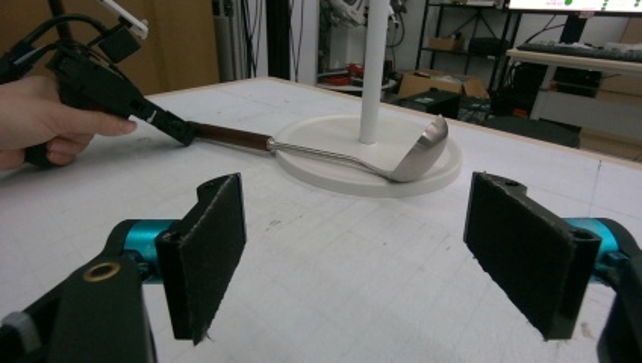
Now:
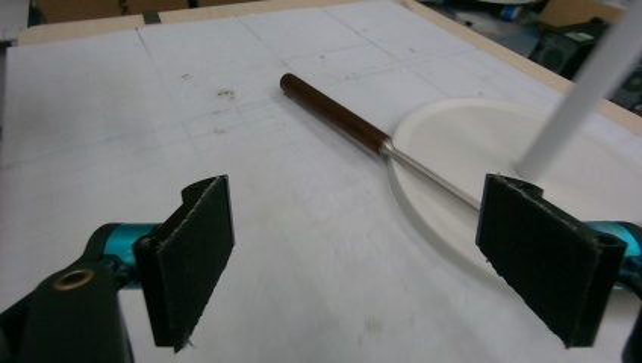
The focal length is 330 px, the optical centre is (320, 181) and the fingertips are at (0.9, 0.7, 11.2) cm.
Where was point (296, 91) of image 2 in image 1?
[199, 127]
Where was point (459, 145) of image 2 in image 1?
[323, 136]
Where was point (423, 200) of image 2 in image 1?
[301, 162]
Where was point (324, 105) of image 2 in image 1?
[220, 132]
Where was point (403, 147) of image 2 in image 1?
[283, 142]
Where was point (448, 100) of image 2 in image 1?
[313, 118]
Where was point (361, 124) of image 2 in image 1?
[249, 134]
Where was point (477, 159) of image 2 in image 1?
[335, 140]
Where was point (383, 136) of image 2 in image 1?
[267, 137]
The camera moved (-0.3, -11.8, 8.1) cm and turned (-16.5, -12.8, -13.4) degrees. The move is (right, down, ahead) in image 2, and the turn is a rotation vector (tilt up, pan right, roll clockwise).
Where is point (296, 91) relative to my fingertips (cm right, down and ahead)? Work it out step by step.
In image 1: (199, 127)
Lens distortion: small
With the camera's turn undone = (199, 127) rotated by (16.5, 12.8, 13.4) degrees = (297, 7)
Shift in y = 7 − 91 = -84 px
Pixels from centre = 7 − 181 = -174 px
Depth = (focal length × move down − pixels from centre × move ahead) / shift = (330 × (-11.8) − (-174) × 8.1) / (-84) = (-3894 − (-1409.4)) / (-84) = -2484.6 / (-84) = 29.6 cm
Right of the camera = (x − centre x) × depth / focal length = (296 − 320) × 29.6 / 330 = -2.2 cm
Down from the camera = (y − centre y) × depth / focal length = (91 − 181) × 29.6 / 330 = -8.1 cm
Offset = (right, down, depth) − fingertips = (-2.2, -8.1, 29.6) − (0.9, 0.7, 11.2) = (-3.1, -8.8, 18.4) cm
Between the fingers? no
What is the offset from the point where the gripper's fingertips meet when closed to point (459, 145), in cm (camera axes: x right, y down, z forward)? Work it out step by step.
In image 1: (323, 136)
Lens distortion: small
With the camera's turn undone = (323, 136) rotated by (16.5, 12.8, 13.4) degrees = (425, 41)
Shift in y = 41 − 145 = -104 px
Pixels from centre = 41 − 181 = -140 px
Depth = (focal length × move down − pixels from centre × move ahead) / shift = (330 × (-11.8) − (-140) × 8.1) / (-104) = (-3894 − (-1134)) / (-104) = -2760 / (-104) = 26.5 cm
Right of the camera = (x − centre x) × depth / focal length = (459 − 320) × 26.5 / 330 = 11.2 cm
Down from the camera = (y − centre y) × depth / focal length = (145 − 181) × 26.5 / 330 = -2.9 cm
Offset = (right, down, depth) − fingertips = (11.2, -2.9, 26.5) − (0.9, 0.7, 11.2) = (10.3, -3.6, 15.3) cm
Between the fingers? no
